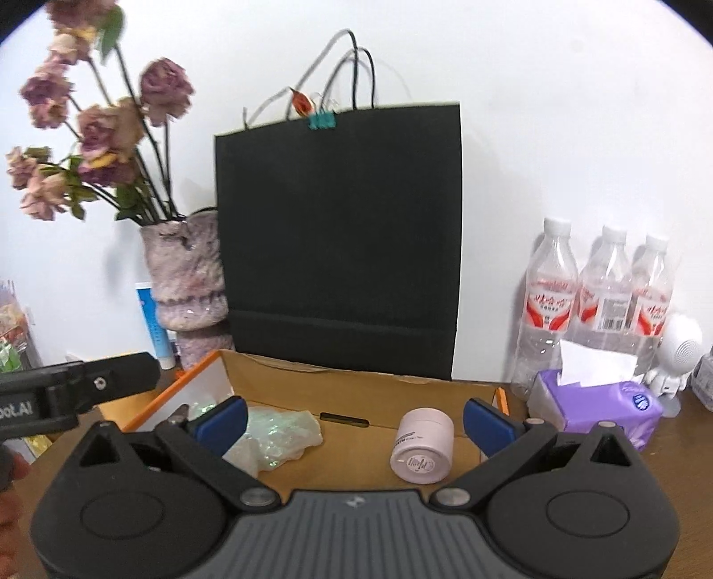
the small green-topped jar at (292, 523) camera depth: Not in the image.
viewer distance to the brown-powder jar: Not in the image.
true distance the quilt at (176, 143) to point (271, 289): Can't see any quilt.
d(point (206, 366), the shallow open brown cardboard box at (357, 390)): 18 centimetres.
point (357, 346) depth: 34 centimetres.
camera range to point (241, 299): 36 centimetres.
